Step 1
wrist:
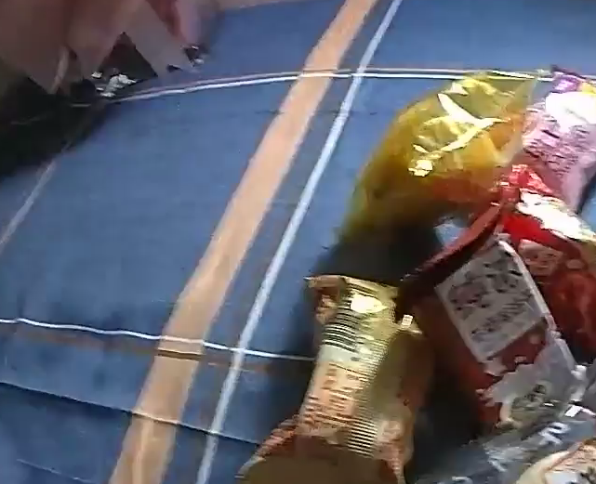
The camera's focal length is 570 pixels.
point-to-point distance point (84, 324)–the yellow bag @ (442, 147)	8.3 inches.
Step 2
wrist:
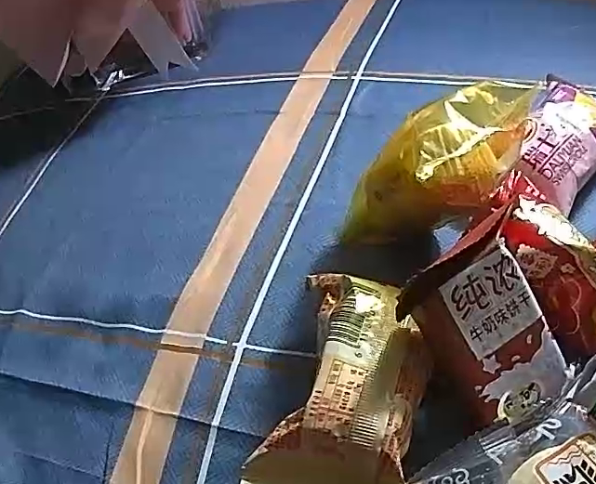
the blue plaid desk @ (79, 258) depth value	13.4 inches.
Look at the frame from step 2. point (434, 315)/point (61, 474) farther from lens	Point (61, 474).
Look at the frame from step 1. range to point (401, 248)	10.7 inches.
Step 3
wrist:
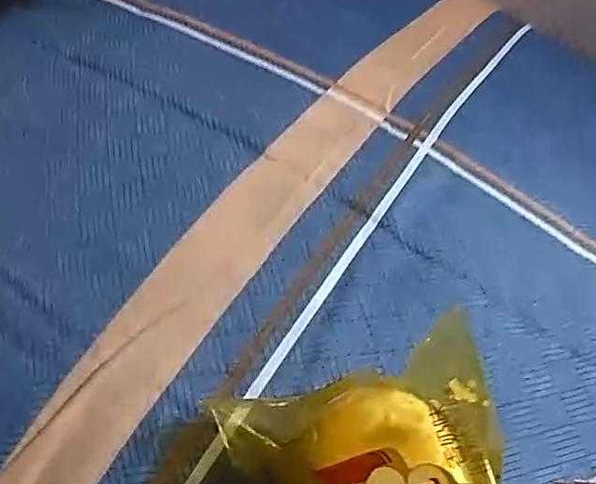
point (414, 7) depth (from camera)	11.2 inches.
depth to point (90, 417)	5.4 inches.
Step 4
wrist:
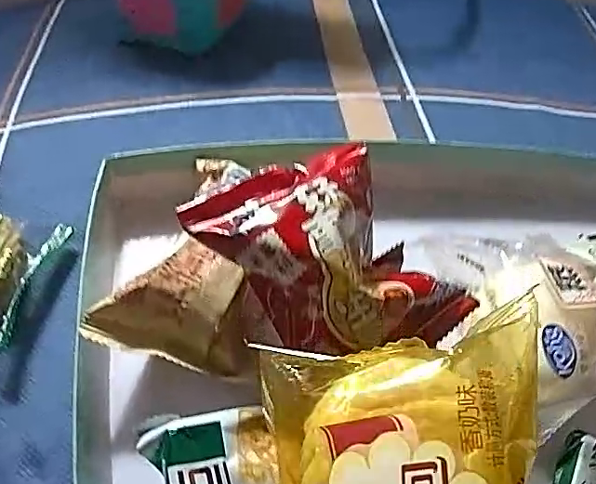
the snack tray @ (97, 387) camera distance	7.9 inches.
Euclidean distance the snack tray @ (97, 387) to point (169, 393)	1.1 inches.
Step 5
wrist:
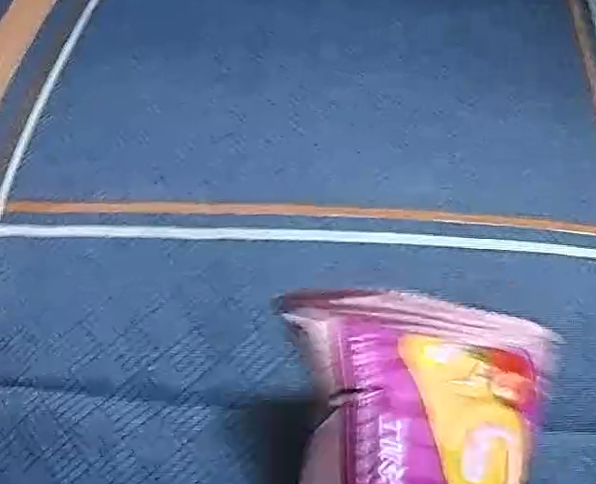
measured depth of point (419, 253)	5.7 inches.
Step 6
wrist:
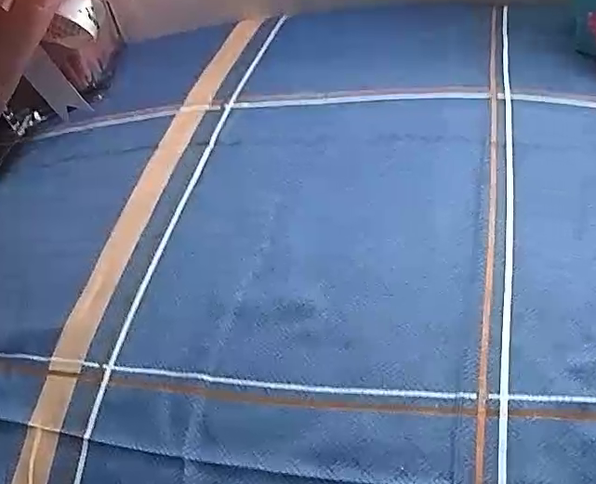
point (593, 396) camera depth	8.5 inches.
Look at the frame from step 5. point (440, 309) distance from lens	3.9 inches.
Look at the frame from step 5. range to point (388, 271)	5.6 inches.
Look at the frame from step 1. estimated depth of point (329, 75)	15.8 inches.
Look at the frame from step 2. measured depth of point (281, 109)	15.4 inches.
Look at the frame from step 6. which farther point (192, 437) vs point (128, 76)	Point (128, 76).
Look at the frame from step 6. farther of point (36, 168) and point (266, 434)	Point (36, 168).
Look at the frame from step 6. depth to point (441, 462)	8.5 inches.
